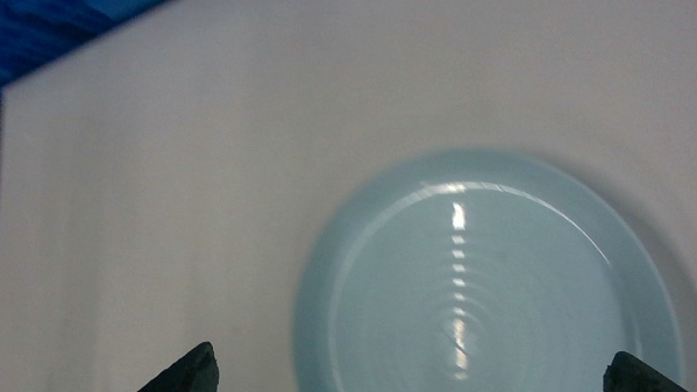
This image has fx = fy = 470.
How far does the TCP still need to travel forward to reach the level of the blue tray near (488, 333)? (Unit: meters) 0.099 meters.
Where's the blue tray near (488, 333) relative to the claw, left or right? Right.
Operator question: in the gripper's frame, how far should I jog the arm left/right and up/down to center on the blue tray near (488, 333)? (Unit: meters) 0.047 meters right, 0.073 meters down.
